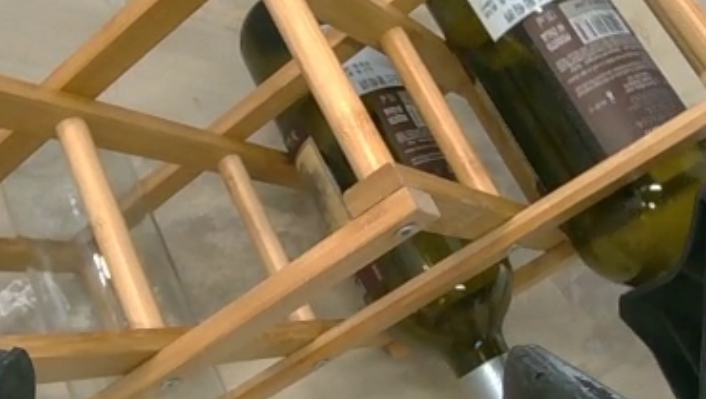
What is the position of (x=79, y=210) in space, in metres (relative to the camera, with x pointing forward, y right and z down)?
(0.430, -0.147, 0.006)

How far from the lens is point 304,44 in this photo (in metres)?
0.27

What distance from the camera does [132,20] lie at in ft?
0.99

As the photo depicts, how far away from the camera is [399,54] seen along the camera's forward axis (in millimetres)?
370

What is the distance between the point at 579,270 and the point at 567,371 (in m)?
0.42

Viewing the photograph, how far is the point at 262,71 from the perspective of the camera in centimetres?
44.3

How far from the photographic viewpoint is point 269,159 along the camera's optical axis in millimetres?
435

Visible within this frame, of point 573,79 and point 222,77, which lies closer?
point 573,79

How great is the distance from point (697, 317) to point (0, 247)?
1.013ft

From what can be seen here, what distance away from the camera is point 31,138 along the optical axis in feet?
1.08

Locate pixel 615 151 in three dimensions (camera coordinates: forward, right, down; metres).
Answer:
(0.345, 0.107, -0.019)

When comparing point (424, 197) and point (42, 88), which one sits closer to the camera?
point (424, 197)

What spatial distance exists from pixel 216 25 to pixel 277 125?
130 mm

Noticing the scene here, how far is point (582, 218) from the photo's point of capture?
14.27 inches

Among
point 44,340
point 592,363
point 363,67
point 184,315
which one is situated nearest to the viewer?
point 44,340

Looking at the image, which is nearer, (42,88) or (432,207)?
(432,207)

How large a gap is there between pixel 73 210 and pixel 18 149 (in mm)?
98

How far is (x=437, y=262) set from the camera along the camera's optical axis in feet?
1.19

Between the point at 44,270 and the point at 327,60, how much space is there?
20.7 centimetres

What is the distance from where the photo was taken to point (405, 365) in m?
0.47

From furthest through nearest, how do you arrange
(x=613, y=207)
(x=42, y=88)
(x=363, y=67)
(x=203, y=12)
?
(x=203, y=12) > (x=363, y=67) > (x=613, y=207) > (x=42, y=88)

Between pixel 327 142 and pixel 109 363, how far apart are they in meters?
0.18

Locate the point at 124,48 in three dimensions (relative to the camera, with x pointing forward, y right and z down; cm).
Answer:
(31.2, -8.8, -5.8)
